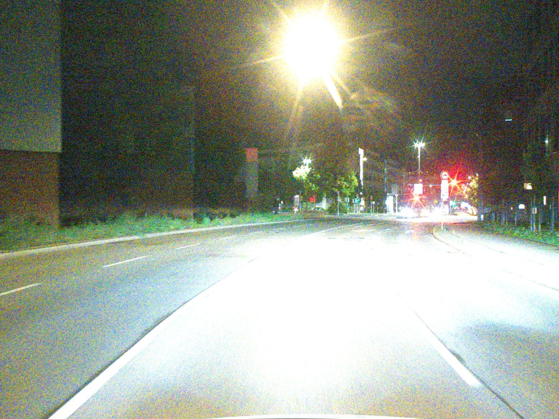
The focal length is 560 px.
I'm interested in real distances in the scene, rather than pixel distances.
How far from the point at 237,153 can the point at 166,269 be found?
147 feet

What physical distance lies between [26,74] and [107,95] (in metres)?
6.96

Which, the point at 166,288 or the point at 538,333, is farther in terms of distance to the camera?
the point at 166,288

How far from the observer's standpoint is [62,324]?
7.31 meters

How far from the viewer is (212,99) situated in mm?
58360

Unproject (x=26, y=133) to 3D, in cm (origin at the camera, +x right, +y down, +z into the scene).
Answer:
(-1192, -339, 2683)

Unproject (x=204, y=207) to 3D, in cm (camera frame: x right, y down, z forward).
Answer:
(-787, -22, 5982)

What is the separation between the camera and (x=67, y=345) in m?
6.19

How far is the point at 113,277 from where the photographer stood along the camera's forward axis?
11.8 metres

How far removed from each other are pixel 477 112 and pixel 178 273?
60.1 meters

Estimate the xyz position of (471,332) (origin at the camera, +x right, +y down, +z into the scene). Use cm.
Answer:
(242, 148, 706)

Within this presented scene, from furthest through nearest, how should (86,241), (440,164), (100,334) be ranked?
(440,164)
(86,241)
(100,334)

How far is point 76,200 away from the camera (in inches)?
1707

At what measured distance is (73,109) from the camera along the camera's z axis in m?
35.5

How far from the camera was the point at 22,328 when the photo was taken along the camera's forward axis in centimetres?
707

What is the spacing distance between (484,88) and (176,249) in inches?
2290

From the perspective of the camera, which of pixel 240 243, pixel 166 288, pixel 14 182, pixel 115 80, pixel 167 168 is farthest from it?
pixel 167 168

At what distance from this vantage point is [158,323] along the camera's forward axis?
24.3ft

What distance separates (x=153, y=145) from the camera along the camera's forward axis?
35430mm

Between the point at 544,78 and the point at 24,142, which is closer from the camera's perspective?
the point at 24,142

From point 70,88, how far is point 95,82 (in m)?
1.83

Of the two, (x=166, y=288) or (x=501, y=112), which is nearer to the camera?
(x=166, y=288)

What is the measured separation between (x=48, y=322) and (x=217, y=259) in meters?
8.98
